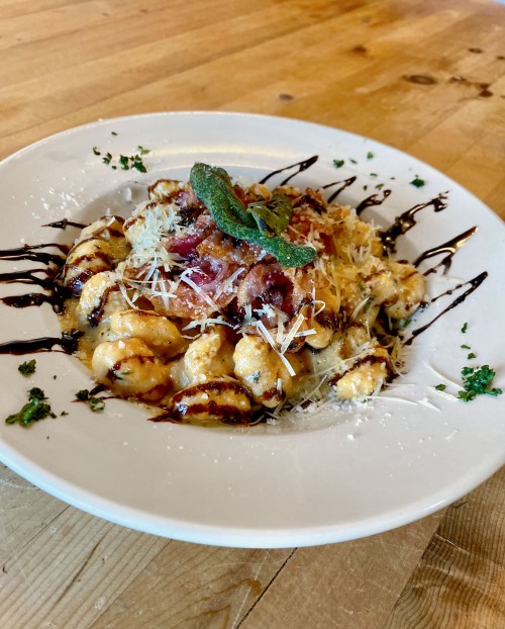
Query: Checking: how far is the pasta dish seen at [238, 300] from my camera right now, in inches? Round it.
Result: Approximately 17 in
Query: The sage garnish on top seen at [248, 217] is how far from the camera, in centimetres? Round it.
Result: Approximately 42 cm
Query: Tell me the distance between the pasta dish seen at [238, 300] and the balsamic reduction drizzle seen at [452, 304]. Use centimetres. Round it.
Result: Approximately 11 cm
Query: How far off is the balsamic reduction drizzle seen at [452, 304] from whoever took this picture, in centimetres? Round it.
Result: Approximately 44 cm
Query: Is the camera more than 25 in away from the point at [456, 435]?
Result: No
